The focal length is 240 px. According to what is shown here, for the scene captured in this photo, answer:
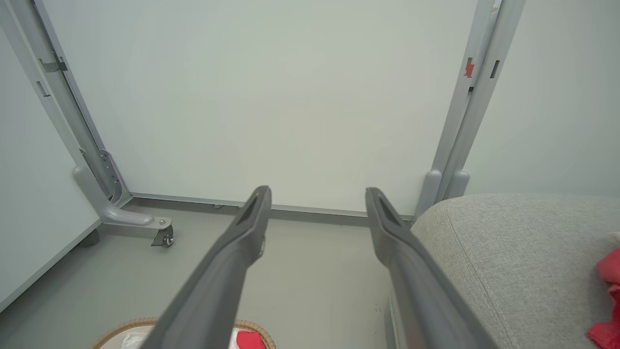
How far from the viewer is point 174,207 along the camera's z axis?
33.41 inches

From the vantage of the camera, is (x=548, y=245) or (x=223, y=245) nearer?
(x=223, y=245)

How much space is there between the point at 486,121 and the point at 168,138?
810 mm

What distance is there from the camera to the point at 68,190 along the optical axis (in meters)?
0.586

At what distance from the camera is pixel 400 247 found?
7.6cm

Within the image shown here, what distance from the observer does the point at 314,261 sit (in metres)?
0.652

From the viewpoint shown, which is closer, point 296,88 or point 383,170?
point 296,88

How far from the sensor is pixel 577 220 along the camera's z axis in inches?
10.82

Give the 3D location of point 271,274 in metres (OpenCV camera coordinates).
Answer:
(-0.101, 0.264, 0.620)

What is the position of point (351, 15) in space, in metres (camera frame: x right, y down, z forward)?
(0.083, -0.309, 0.462)

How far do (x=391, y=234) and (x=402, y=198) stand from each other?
63.2 cm

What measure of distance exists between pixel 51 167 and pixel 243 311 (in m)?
0.575

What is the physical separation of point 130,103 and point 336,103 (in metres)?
0.544

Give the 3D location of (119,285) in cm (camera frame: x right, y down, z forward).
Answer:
(-48.7, 28.8, 59.1)

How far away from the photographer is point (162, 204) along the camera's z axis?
864 mm

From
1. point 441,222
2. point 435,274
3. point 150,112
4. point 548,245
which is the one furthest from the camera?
point 150,112

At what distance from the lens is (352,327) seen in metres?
0.505

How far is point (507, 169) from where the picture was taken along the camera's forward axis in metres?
0.584

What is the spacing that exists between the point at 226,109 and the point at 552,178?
83.8 cm

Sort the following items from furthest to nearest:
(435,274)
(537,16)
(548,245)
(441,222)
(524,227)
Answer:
(537,16)
(441,222)
(524,227)
(548,245)
(435,274)

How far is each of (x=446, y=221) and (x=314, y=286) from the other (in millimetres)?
378

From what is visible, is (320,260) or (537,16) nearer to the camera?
(537,16)

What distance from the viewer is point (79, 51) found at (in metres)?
0.561
